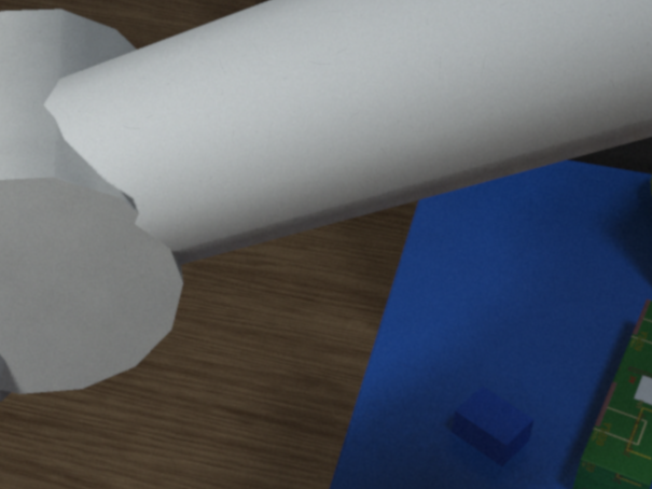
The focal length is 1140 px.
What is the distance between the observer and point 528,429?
2.602 feet

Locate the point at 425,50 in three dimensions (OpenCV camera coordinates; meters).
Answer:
(0.029, -0.057, 0.337)

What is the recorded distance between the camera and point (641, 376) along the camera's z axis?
2.645 feet

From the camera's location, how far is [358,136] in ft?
1.16

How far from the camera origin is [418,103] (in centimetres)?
34.2

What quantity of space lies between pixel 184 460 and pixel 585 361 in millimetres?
913

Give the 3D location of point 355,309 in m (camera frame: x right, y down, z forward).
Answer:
(0.049, 0.109, 1.910)

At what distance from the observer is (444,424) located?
81.6 centimetres

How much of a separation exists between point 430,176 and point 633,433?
0.47m

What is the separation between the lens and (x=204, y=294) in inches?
75.83

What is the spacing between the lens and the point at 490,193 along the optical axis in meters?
1.02

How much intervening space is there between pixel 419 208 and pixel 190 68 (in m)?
0.64

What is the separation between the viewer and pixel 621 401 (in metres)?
0.79

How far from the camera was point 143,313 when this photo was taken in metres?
0.42

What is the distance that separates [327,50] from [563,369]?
562mm

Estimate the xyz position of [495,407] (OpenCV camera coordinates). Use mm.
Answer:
(118, 114, 799)
